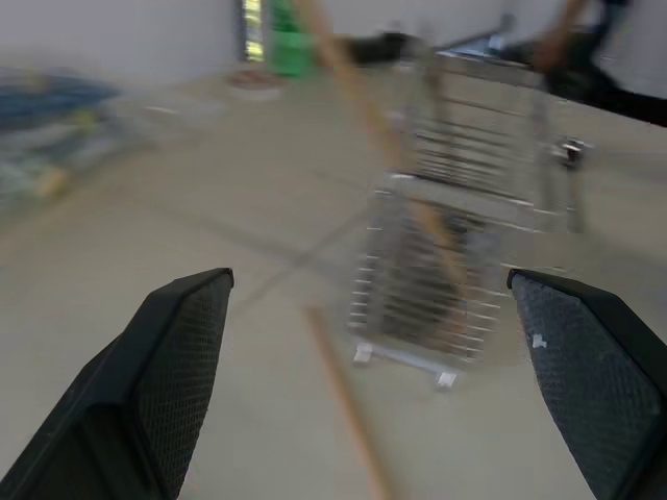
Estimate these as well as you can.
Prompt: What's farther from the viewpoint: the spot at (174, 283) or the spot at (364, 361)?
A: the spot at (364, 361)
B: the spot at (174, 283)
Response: A: the spot at (364, 361)

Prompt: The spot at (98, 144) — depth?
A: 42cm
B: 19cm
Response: A: 42cm

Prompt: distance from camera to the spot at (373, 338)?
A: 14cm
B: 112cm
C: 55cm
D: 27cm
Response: D: 27cm

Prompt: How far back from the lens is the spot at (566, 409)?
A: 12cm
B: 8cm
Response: B: 8cm

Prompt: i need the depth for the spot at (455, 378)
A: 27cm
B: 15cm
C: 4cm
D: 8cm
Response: A: 27cm

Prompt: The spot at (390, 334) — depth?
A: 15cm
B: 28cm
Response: B: 28cm

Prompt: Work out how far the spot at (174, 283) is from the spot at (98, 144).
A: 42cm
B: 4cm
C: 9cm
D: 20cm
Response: A: 42cm

